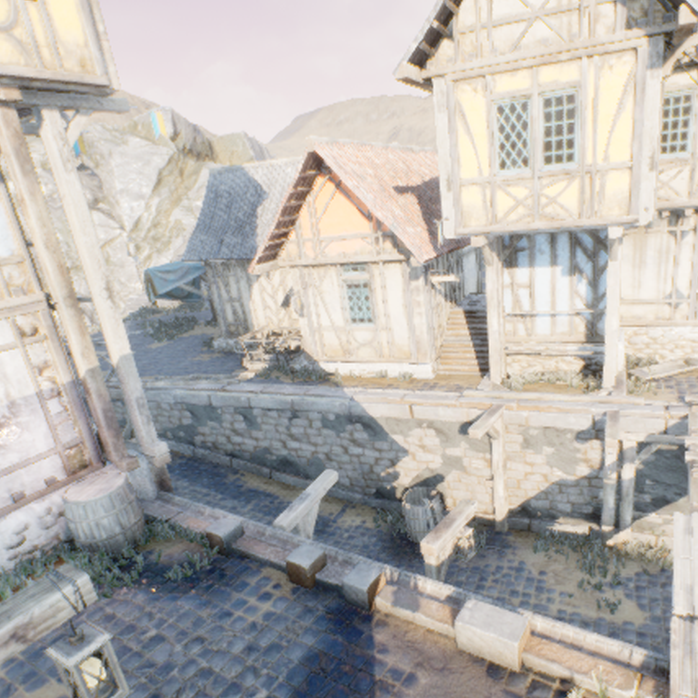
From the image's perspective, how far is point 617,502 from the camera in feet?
36.8

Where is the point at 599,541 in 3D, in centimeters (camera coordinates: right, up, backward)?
(584, -451, -1126)

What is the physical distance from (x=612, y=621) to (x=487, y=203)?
872 centimetres

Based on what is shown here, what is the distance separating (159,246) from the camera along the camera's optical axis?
39.7 metres

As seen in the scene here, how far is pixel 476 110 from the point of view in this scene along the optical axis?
10.3 m

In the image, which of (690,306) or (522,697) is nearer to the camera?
(522,697)

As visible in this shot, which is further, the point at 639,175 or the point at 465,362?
the point at 465,362

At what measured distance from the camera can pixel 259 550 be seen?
26.0 ft

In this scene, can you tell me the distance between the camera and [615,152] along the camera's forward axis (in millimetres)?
9411

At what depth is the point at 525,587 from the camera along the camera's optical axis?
10.6m

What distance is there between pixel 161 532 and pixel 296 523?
7.28 feet

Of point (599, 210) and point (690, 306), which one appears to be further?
point (690, 306)

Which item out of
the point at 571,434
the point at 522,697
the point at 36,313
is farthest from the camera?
the point at 571,434

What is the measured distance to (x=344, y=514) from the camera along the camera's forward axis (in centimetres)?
1420

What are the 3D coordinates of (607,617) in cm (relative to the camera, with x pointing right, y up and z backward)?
(513, -534, -946)

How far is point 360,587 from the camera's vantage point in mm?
6422

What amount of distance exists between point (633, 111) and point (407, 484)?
385 inches

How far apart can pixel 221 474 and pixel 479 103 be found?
39.7 ft

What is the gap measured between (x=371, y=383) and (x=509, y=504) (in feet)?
16.4

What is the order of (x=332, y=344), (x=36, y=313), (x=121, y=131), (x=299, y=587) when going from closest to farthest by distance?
1. (x=299, y=587)
2. (x=36, y=313)
3. (x=332, y=344)
4. (x=121, y=131)

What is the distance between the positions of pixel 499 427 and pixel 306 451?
5.83 m

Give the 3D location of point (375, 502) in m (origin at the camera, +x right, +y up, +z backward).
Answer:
(0.79, -4.33, -14.31)

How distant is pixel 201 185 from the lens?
41.4m
